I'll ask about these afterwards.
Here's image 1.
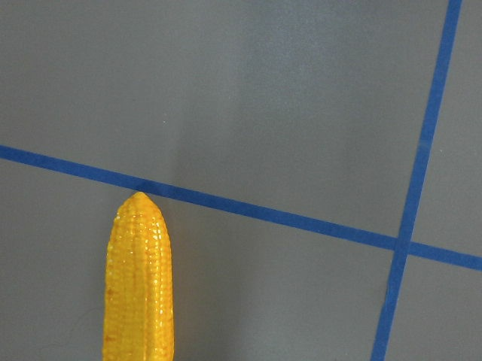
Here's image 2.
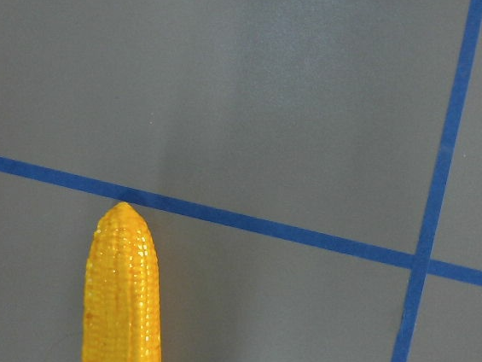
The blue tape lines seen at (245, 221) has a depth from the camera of twenty-seven centimetres.
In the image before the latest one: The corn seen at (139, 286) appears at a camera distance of twenty-three centimetres.
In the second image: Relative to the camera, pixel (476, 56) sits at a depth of twenty-seven centimetres.
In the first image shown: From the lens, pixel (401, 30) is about twenty-seven centimetres away.
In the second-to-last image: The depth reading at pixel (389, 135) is twenty-six centimetres.
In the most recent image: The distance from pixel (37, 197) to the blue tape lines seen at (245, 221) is fourteen centimetres.
